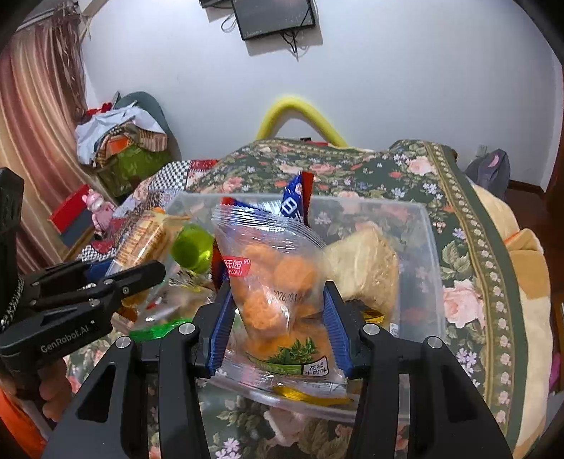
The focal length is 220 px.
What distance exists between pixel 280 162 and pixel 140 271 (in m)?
0.389

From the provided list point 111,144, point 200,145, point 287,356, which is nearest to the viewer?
point 287,356

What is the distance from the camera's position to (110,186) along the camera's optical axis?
1.242 metres

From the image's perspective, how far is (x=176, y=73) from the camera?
105.5 centimetres

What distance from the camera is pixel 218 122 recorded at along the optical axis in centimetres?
128.4

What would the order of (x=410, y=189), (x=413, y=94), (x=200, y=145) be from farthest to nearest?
(x=200, y=145) > (x=413, y=94) > (x=410, y=189)

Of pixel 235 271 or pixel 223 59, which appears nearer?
pixel 235 271

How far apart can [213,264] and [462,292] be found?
9.15 inches

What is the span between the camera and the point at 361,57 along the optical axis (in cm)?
83.1

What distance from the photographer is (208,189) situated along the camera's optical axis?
1.306 feet

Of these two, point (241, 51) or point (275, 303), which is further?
point (241, 51)

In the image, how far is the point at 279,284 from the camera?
0.104 metres

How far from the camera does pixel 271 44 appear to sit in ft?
2.888

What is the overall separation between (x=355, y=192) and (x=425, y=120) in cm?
111.9

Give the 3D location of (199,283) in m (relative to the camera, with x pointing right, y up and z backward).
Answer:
(-0.066, -0.043, -0.165)

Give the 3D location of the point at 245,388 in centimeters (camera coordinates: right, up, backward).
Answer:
(-1.8, -8.1, -9.0)

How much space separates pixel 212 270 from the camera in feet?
0.518

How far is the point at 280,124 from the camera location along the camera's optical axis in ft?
4.014

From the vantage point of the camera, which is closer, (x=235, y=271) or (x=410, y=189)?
(x=235, y=271)

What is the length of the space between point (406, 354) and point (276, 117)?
4.381 ft

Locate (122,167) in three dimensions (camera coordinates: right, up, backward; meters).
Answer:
(-1.020, 0.405, -1.112)

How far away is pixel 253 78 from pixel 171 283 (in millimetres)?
1275

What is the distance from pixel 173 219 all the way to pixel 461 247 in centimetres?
30.5
